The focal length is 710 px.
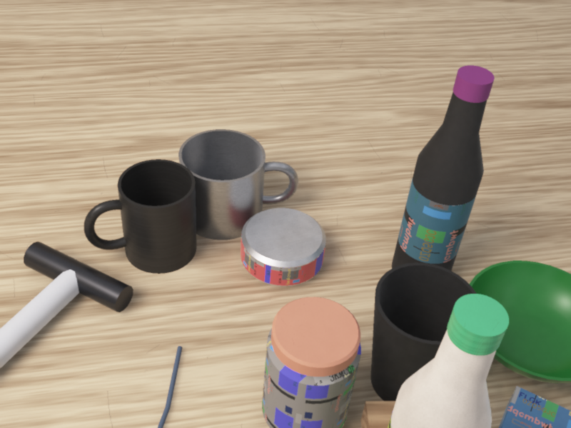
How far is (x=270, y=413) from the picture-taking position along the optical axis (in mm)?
568

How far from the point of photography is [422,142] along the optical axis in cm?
90.0

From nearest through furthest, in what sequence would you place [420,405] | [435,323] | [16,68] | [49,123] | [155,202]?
[420,405] → [435,323] → [155,202] → [49,123] → [16,68]

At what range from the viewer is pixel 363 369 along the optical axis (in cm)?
63.6

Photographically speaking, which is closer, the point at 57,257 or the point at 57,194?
the point at 57,257

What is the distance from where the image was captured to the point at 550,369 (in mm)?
645

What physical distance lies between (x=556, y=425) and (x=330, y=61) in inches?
24.51

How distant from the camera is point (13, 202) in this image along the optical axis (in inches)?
30.14

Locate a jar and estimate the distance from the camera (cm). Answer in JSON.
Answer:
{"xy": [310, 364], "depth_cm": 50.4}

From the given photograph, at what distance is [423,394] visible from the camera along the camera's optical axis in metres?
0.43

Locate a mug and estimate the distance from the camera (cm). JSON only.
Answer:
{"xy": [152, 227], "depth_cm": 66.1}

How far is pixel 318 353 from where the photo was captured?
51.1 cm

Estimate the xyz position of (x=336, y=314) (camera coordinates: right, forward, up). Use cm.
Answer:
(3.9, 53.9, -7.6)

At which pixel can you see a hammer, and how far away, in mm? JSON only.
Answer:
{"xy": [58, 294], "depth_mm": 646}

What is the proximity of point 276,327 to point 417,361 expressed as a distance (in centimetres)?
11.5

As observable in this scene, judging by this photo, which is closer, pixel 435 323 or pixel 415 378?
pixel 415 378

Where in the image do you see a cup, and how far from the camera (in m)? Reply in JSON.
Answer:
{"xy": [417, 314], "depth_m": 0.618}

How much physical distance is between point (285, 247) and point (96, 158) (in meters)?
0.28

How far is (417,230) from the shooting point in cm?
66.5

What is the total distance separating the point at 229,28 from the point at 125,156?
13.53 inches

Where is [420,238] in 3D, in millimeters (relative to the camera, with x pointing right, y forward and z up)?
(127, 669, -23)
